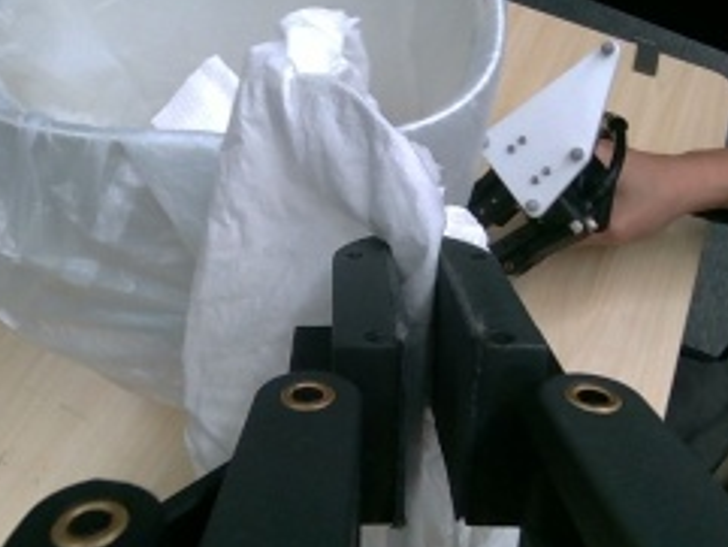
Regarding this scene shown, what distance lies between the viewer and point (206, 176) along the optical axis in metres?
0.20

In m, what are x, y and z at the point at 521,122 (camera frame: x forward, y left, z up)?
(0.341, -0.082, 0.079)

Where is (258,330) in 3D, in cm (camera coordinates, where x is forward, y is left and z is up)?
(13.1, 2.1, -1.1)

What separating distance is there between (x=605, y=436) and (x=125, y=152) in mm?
167

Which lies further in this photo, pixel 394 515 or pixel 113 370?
pixel 113 370

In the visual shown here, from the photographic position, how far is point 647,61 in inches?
23.77

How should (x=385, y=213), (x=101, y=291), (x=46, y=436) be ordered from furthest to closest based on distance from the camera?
1. (x=46, y=436)
2. (x=101, y=291)
3. (x=385, y=213)

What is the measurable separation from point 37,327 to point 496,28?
0.656 feet

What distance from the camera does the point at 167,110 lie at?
337 mm

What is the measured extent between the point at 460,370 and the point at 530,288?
395 millimetres

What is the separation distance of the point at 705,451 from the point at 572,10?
4.494ft

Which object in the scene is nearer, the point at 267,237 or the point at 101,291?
the point at 267,237

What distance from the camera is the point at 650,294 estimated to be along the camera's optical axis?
471mm

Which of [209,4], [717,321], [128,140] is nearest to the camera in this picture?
[128,140]

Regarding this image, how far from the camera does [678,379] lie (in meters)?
0.55

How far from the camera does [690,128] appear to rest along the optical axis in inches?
22.07

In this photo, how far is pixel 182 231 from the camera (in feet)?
0.67

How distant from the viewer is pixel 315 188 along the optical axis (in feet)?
0.39

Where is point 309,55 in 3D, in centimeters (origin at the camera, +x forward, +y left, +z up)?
(11.6, 1.0, 3.9)

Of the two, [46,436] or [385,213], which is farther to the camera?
[46,436]

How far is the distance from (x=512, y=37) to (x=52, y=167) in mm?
509

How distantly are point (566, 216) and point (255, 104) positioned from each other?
26.2 cm

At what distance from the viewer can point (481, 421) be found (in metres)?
0.08
